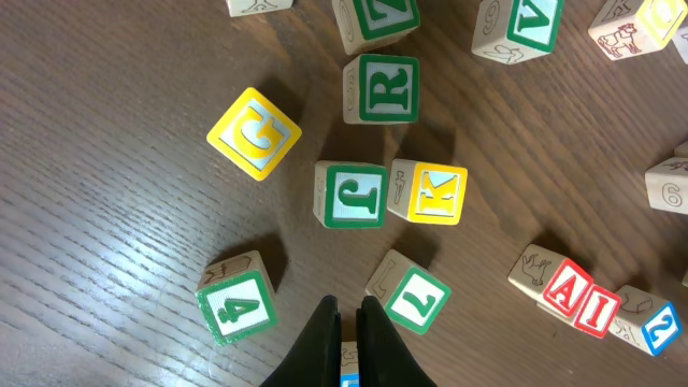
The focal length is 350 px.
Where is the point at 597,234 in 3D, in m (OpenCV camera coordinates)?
(0.179, 0.030, 0.247)

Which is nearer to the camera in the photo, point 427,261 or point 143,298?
point 143,298

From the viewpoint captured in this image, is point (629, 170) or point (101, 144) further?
point (629, 170)

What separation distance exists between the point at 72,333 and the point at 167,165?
96 millimetres

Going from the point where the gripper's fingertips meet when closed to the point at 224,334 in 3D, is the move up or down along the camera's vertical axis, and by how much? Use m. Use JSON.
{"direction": "down", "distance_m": 0.032}

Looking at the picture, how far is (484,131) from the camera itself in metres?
0.211

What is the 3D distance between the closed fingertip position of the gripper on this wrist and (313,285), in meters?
0.107

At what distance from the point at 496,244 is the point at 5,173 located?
263 mm

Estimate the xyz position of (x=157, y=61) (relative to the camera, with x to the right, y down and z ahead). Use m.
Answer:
(-0.088, -0.062, 0.162)

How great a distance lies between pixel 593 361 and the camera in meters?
0.266

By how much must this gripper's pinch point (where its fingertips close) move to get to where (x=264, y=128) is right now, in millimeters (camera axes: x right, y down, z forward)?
(-34, -62, 56)

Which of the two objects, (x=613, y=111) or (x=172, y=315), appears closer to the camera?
(x=172, y=315)

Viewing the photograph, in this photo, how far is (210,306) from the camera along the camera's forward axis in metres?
0.157

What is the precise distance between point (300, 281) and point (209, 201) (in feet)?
0.216

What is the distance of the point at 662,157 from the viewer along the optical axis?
252 millimetres

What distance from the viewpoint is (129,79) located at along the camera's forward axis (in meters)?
0.161

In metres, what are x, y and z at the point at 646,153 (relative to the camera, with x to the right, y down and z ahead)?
(0.215, -0.029, 0.248)

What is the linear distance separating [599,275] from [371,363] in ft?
0.869

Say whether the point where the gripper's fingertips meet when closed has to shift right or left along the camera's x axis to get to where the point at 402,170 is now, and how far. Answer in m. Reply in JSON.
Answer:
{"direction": "right", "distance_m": 0.030}

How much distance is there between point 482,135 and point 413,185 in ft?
0.232

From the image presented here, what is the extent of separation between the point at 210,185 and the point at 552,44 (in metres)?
0.191

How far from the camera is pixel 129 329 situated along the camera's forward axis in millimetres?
178

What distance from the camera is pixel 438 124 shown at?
0.666 feet

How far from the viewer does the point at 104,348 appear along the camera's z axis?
17.6 cm

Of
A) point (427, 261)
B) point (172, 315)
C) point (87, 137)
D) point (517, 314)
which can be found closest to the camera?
point (87, 137)

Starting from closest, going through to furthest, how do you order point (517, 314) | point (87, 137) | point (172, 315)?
point (87, 137) < point (172, 315) < point (517, 314)

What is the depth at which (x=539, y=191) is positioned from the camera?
229mm
